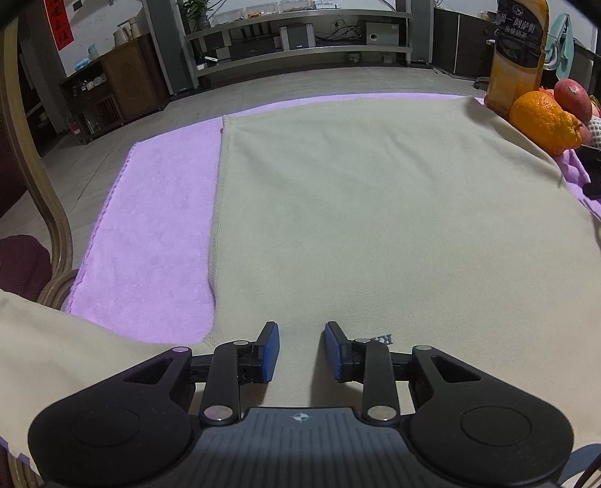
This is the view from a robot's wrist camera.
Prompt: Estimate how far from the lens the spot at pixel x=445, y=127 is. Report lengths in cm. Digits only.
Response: 29.2

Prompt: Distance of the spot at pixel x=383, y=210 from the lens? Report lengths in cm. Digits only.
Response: 21.4

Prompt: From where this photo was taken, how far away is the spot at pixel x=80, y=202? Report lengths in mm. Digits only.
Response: 1057

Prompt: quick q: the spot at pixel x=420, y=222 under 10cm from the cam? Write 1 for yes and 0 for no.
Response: 0

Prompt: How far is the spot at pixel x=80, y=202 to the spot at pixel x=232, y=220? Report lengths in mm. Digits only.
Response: 1384

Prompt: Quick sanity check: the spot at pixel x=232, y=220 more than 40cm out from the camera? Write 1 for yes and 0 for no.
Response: 0

